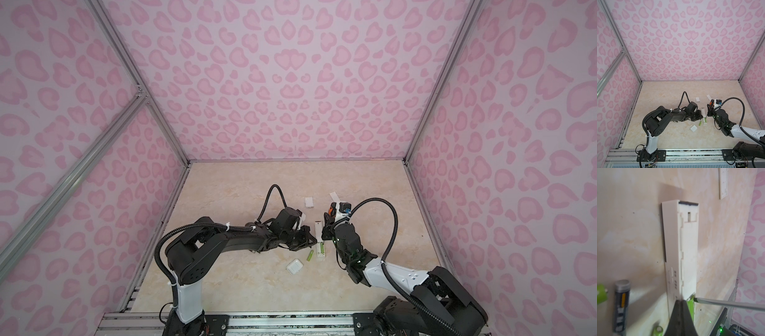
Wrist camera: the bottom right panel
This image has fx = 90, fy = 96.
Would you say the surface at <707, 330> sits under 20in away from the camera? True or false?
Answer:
True.
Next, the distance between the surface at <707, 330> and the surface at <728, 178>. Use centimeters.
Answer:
35.4cm.
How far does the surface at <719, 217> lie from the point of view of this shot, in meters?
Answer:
0.182m.
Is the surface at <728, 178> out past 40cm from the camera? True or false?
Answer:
False.
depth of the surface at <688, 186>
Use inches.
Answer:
4.1in.
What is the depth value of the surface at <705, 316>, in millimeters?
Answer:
229mm.
